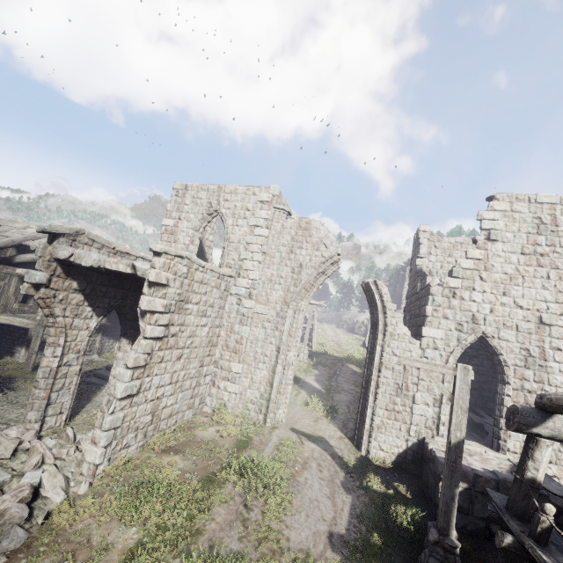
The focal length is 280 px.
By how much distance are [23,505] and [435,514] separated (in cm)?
1037

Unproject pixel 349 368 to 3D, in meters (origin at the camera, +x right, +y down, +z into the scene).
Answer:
(5.71, 7.26, 23.59)

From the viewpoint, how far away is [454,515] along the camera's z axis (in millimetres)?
5965

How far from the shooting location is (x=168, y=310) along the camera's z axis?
9211 millimetres

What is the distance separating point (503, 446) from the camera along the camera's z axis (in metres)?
9.76

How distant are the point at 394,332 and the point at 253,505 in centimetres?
765

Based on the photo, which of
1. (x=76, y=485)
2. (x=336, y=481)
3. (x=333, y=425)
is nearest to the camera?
(x=76, y=485)

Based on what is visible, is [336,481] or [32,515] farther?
[336,481]

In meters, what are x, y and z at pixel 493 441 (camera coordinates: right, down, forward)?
(7.54, 5.69, 10.03)

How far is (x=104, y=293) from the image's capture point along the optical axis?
1057 cm

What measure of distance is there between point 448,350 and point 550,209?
21.6ft

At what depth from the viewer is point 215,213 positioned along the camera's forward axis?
14305 millimetres

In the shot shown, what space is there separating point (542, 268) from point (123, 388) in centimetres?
1469

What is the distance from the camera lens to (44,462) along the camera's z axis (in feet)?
24.3

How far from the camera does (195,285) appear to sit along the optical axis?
34.6 ft

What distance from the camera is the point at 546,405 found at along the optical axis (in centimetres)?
562

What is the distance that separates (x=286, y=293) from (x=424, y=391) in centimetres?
670

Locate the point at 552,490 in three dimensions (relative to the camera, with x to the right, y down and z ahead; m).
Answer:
(7.46, 5.75, 7.74)

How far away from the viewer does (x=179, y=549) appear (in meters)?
5.91

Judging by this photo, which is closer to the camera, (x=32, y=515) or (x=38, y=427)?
(x=32, y=515)

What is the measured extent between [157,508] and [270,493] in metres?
2.91

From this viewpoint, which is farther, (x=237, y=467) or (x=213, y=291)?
(x=213, y=291)

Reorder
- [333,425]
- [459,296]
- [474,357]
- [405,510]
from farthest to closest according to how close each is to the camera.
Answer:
[474,357] > [333,425] > [459,296] > [405,510]
